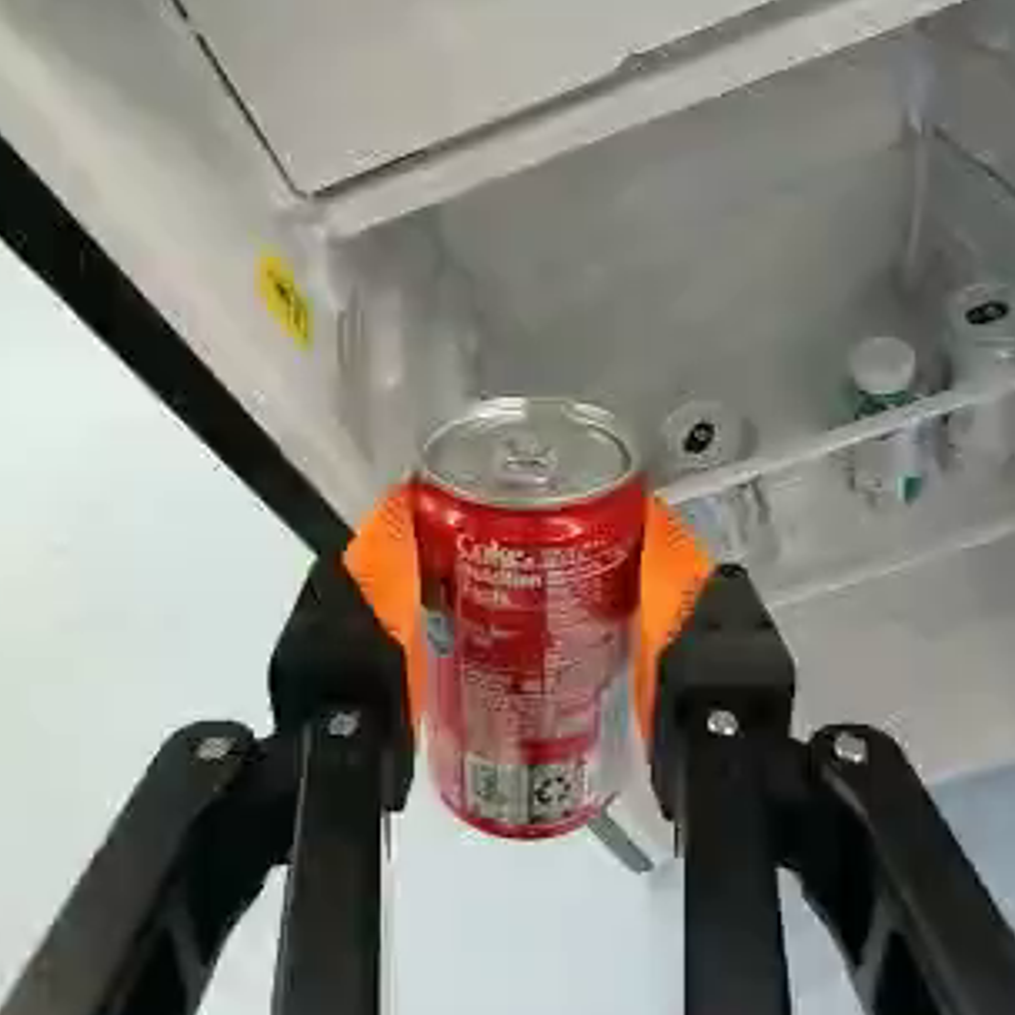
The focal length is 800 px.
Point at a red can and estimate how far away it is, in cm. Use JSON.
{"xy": [532, 649], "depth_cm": 17.9}
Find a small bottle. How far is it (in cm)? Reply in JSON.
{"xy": [883, 425], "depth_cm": 46.0}
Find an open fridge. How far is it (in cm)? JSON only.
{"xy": [776, 131], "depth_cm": 61.5}
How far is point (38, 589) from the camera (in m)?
1.19
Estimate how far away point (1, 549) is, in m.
1.28
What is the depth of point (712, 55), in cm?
29.4
